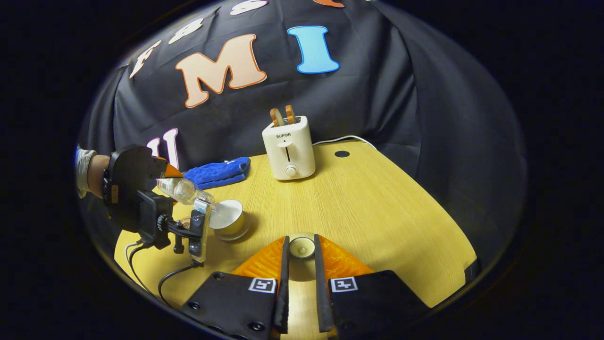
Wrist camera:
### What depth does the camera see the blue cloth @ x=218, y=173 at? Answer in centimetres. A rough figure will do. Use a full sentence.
Seen from the camera, the blue cloth @ x=218, y=173 lies at a depth of 49 cm.

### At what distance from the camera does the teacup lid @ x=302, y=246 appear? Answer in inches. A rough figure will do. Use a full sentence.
In camera coordinates, the teacup lid @ x=302, y=246 has a depth of 5 in.

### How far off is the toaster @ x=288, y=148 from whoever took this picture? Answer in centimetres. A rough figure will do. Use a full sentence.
In camera coordinates, the toaster @ x=288, y=148 has a depth of 37 cm.

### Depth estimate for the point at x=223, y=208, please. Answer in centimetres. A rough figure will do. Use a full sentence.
The z-distance from the camera to the point at x=223, y=208 is 28 cm.

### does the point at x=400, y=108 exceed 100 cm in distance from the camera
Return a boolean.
false

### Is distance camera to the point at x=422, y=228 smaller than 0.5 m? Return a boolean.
true

